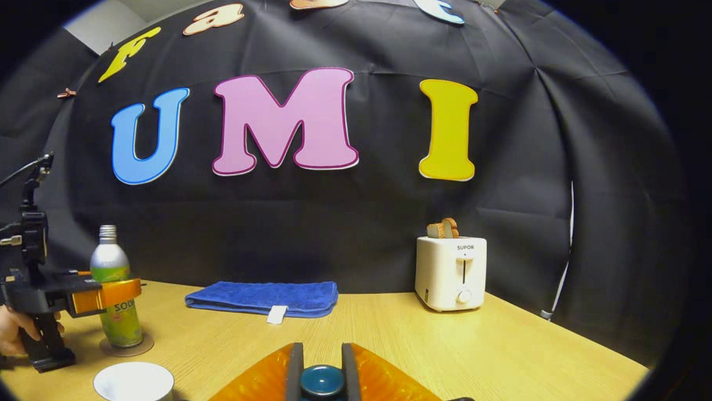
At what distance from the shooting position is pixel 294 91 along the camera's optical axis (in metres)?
0.616

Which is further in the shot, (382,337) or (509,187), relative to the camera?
(509,187)

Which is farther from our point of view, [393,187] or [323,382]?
[393,187]

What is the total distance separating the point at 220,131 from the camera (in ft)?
2.041

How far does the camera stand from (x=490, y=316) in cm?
40.7

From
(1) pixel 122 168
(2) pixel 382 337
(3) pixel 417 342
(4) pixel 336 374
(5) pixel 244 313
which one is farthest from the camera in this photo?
(1) pixel 122 168

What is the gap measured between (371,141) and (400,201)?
190mm

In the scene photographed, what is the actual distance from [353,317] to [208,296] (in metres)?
0.363

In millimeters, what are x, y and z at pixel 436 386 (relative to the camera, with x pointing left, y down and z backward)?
(-104, 228, -199)

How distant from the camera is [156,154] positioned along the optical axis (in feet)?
1.970

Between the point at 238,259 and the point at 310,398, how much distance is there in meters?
0.653

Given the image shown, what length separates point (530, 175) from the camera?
1.993 ft

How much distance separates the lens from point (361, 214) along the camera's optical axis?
2.138ft

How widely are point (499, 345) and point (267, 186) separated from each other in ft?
2.140

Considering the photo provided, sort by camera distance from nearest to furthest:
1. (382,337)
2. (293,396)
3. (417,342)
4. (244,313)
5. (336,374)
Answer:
(293,396)
(336,374)
(417,342)
(382,337)
(244,313)

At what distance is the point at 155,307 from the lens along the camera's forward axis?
0.405 m

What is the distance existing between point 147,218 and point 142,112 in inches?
17.36

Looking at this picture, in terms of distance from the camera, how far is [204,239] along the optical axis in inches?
24.77

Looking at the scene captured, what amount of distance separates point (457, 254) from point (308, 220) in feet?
1.263

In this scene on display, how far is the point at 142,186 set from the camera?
603 millimetres

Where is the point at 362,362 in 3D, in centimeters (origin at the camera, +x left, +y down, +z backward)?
(-0.6, 9.1, -10.2)

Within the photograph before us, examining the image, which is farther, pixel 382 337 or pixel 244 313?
pixel 244 313

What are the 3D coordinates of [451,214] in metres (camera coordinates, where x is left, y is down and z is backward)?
(-0.264, 0.034, -0.657)
